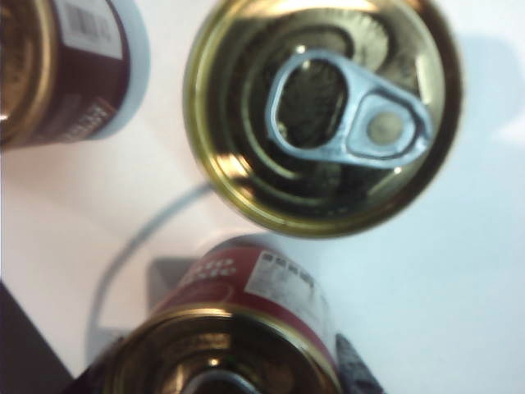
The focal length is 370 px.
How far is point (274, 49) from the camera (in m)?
0.074
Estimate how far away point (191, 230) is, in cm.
12.6
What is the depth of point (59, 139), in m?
0.103
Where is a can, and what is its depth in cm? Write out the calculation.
Location: (323, 104)
Edge pixels: (185, 118), (458, 118)
Span in pixels = 458 - 185 = 273 px
Real span ≈ 5.5 cm
Depth = focal length * real span / span in pixels = 370 * 5.5 / 273 = 7.5 cm
